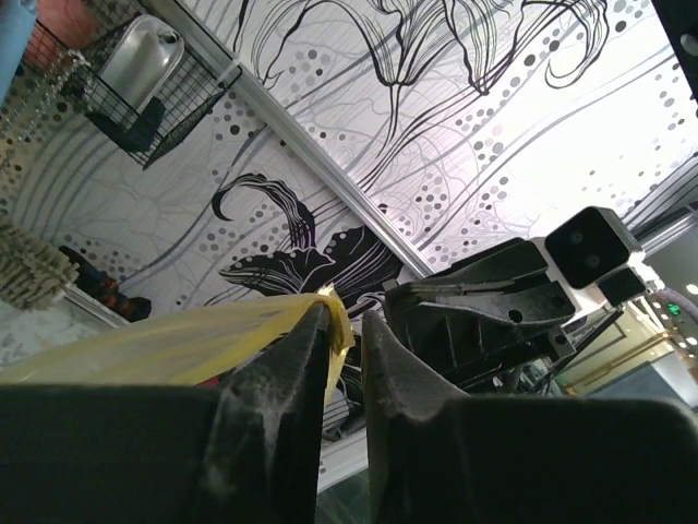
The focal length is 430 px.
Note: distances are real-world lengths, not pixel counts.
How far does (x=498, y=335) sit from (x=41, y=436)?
8.90 inches

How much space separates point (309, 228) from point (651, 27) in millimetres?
589

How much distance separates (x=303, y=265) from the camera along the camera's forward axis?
0.79m

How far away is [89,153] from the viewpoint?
68.4 centimetres

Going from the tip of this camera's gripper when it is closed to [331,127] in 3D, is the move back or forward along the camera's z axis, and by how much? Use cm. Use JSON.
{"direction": "forward", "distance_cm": 51.5}

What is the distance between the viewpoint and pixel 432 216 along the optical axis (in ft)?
2.42

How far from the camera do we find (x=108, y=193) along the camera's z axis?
0.72 metres

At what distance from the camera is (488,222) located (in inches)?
29.31

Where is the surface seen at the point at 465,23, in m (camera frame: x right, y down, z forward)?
(0.163, -0.345, 0.593)

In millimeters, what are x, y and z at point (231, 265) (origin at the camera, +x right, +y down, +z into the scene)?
(-217, -6, 788)

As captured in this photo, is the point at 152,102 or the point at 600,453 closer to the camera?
the point at 600,453

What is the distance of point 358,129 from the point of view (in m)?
0.67

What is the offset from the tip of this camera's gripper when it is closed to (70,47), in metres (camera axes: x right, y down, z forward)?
(-0.311, -0.263, 0.321)

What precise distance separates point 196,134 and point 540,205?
0.58 meters

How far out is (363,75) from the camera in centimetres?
62.7

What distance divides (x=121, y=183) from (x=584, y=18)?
2.468ft

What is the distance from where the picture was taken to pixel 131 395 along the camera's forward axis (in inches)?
1.39

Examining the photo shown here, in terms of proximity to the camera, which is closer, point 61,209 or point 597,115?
point 597,115

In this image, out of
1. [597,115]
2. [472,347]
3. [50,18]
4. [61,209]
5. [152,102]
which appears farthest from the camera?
[61,209]

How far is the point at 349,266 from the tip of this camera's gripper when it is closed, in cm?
64.0

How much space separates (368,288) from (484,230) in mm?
237

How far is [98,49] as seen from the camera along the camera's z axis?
18.88 inches

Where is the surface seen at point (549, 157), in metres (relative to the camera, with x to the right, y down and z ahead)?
(0.325, -0.181, 0.688)

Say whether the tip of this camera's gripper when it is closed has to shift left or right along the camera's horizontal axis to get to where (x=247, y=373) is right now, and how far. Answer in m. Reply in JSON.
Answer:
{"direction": "left", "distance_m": 0.019}

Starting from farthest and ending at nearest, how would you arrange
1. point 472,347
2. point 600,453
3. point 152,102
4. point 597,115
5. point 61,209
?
point 61,209 > point 597,115 > point 152,102 > point 472,347 > point 600,453

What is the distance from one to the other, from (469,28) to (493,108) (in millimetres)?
119

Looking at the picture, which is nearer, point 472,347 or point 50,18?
point 472,347
